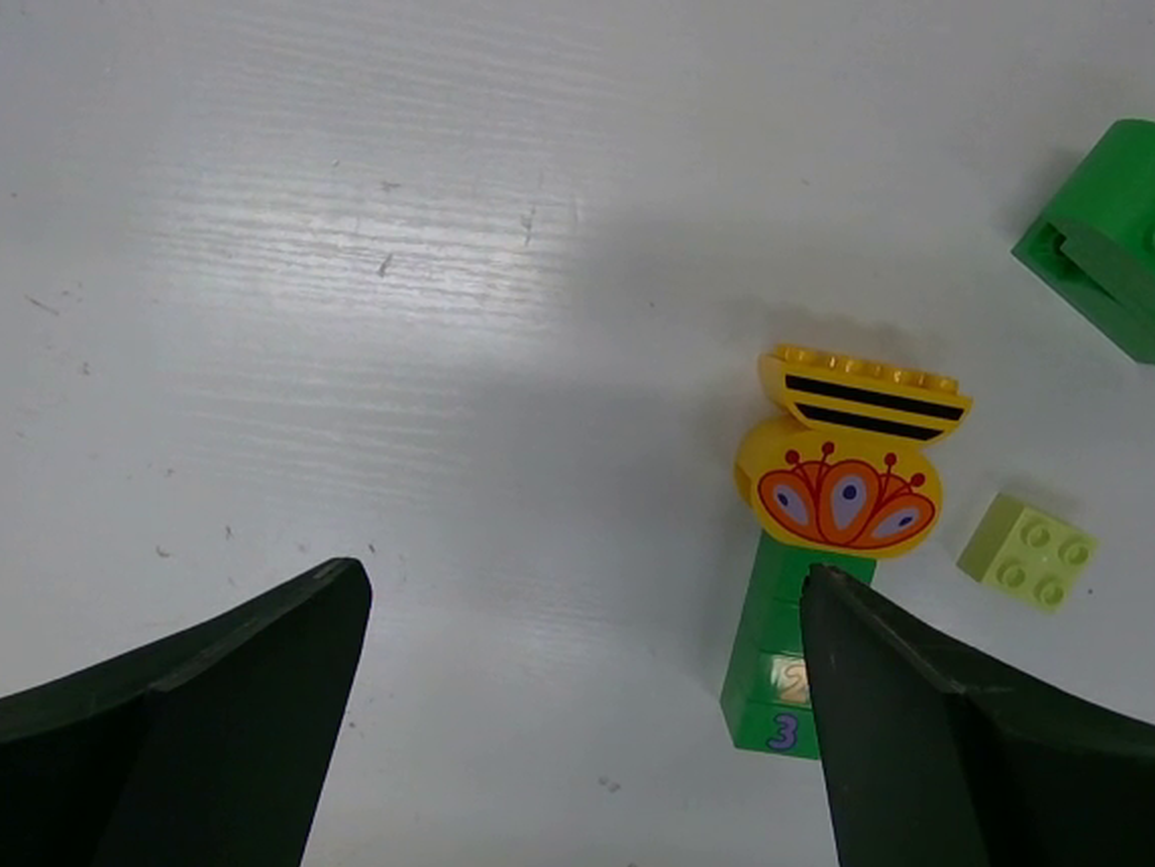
estimated width of the small lime brick at column 1028, row 550 (centimeters):
3.6
camera-to-small lime brick at column 1028, row 550 distance (centimeters):
27.6
